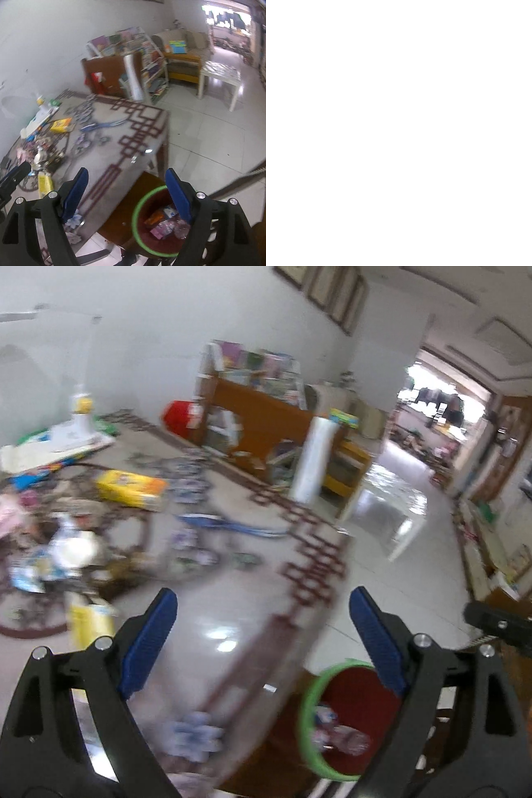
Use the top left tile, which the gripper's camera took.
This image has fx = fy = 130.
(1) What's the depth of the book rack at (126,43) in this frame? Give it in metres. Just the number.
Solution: 1.143
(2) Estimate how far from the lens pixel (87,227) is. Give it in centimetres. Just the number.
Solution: 25.7
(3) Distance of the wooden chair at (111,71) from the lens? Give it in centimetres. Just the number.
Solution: 56.8
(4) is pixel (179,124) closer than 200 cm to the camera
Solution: yep
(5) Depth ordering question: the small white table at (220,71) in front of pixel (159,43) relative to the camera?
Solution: yep
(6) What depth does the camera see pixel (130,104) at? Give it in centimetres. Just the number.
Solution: 53.1
